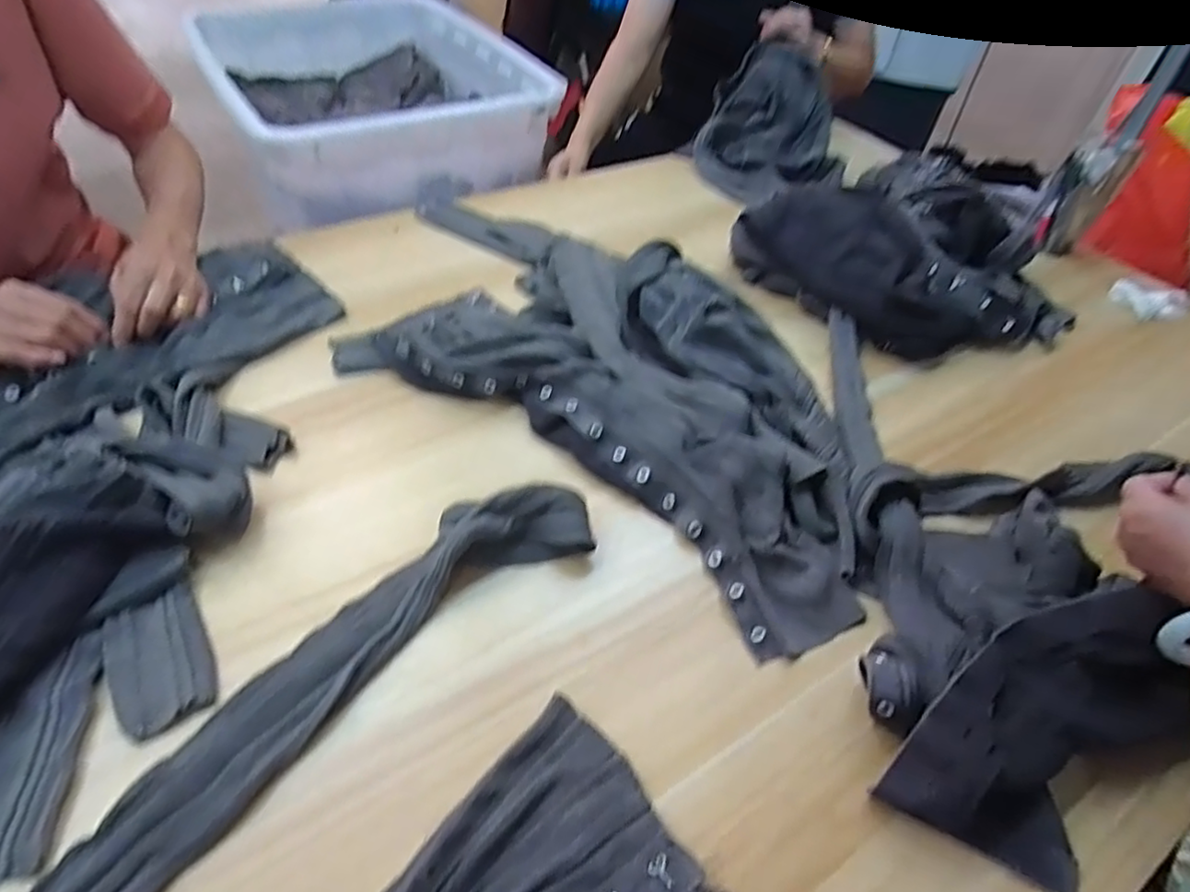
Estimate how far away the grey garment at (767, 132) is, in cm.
104.9
